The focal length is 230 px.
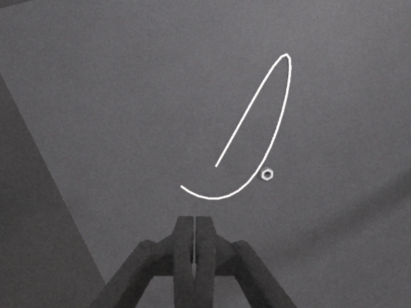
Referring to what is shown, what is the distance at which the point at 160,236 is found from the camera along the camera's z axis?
1.429 feet

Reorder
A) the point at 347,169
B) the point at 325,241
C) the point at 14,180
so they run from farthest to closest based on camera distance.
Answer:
the point at 14,180 > the point at 325,241 > the point at 347,169

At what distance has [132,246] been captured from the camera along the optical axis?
440mm

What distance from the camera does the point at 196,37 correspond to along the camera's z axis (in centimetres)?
32.3

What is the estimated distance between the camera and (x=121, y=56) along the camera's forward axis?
1.068 feet

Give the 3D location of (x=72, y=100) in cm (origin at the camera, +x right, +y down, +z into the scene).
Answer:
(-20.1, -8.1, 34.2)

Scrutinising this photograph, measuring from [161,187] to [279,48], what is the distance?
290 millimetres

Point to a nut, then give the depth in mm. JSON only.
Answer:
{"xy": [268, 175], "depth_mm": 399}

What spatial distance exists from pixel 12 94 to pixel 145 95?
0.645 ft

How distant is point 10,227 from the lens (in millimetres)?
1395

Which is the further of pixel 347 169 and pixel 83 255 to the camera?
pixel 83 255

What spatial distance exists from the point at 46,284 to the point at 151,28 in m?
1.956

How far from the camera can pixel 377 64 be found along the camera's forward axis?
352 mm

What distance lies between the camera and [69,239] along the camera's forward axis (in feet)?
4.763

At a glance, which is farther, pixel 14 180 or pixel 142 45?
pixel 14 180

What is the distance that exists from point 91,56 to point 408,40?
0.461 m

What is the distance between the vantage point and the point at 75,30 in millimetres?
311

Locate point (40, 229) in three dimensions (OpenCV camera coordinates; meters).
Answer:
(-1.042, 0.478, 1.413)
